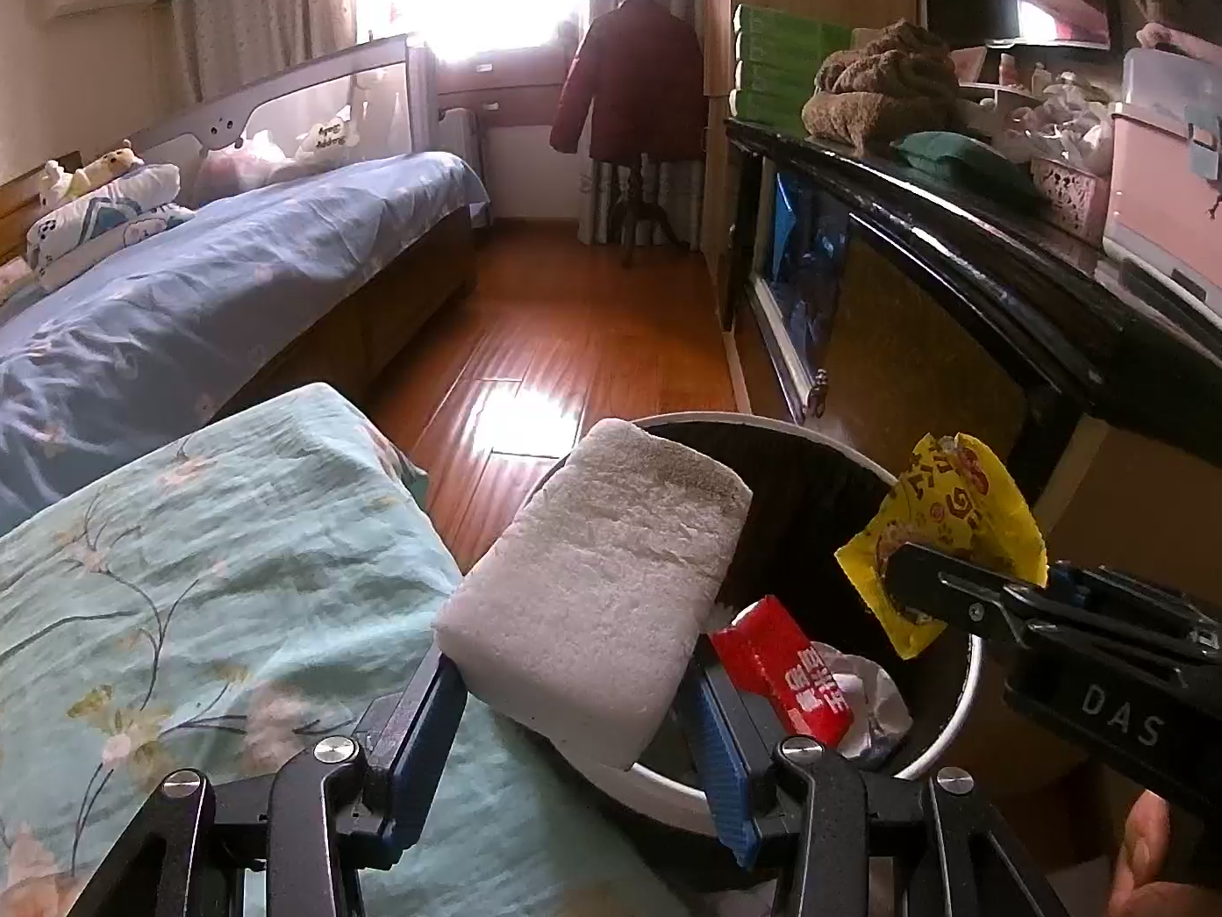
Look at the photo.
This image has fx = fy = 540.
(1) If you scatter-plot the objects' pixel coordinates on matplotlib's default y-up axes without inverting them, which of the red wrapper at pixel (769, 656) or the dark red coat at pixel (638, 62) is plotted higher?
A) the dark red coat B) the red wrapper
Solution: B
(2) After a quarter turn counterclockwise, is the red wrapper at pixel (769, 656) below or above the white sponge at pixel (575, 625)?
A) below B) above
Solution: B
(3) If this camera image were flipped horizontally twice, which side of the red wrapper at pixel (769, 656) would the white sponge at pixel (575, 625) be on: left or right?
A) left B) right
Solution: A
